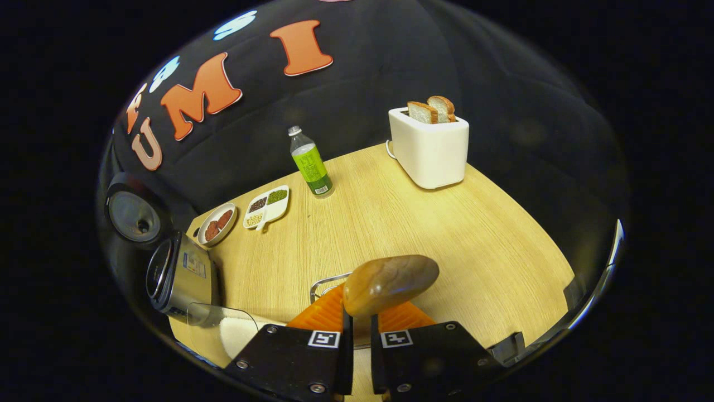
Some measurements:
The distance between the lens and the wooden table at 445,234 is 276mm.
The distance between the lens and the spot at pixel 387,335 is 65mm.
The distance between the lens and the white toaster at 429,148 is 287mm.
